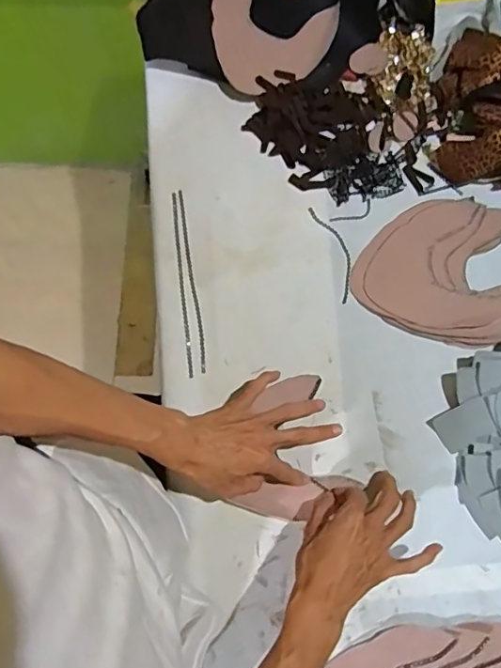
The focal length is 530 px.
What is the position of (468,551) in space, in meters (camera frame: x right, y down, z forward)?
(0.254, 0.253, 0.596)

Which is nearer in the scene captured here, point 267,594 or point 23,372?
point 23,372

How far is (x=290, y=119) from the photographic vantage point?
684mm

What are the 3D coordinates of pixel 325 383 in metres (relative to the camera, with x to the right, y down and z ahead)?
(0.092, 0.060, 0.638)

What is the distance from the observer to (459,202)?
66.3 cm

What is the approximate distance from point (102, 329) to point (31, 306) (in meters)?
0.210

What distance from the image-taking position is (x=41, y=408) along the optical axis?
0.411 metres

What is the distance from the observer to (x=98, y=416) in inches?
17.54

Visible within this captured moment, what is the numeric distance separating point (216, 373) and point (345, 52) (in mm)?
463

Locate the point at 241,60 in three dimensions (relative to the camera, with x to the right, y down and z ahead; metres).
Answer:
(-0.011, -0.359, 0.703)

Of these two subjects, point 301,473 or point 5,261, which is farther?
point 5,261

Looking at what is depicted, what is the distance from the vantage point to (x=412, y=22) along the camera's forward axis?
0.679 m

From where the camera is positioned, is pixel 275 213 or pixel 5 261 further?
pixel 5 261

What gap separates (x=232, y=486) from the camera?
549 millimetres

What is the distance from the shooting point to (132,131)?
1412 mm

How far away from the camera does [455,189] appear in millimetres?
673

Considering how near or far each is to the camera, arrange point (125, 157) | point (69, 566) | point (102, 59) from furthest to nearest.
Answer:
point (125, 157)
point (102, 59)
point (69, 566)

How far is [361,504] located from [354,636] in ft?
0.559

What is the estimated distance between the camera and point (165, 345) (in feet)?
2.166

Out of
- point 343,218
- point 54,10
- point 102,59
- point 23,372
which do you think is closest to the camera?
point 23,372

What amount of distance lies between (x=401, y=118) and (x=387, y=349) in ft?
1.009

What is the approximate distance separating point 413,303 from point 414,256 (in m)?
0.061

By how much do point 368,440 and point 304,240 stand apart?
0.264 metres
